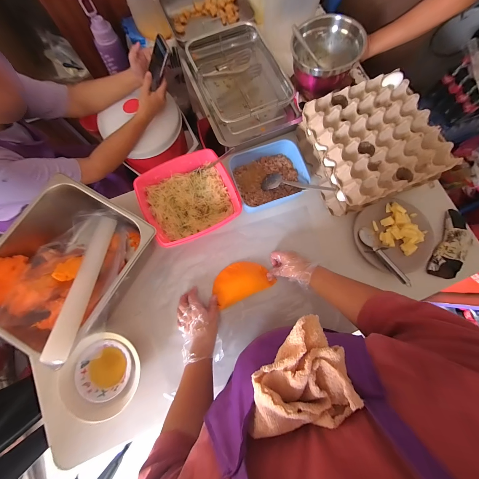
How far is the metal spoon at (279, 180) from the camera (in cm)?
59.7
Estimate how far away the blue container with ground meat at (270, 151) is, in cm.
61.3
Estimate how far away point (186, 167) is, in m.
0.504
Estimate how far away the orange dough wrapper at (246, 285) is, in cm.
57.8
